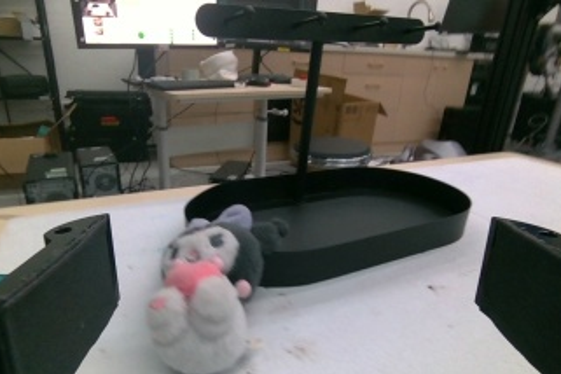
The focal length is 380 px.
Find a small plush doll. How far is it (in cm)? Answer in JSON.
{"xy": [194, 308], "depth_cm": 17.6}
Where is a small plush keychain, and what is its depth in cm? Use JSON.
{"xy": [214, 257], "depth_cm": 21.2}
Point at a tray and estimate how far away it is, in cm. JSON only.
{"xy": [367, 215], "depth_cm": 40.2}
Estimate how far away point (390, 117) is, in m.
3.184
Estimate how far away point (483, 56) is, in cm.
329.2
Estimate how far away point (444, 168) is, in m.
0.587
